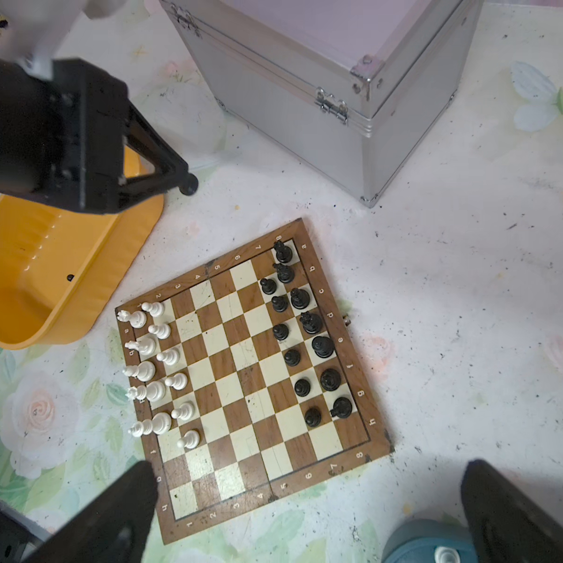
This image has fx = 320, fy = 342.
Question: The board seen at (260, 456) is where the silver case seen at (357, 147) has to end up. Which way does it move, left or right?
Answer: left

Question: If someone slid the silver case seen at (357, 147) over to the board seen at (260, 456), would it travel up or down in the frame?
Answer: down

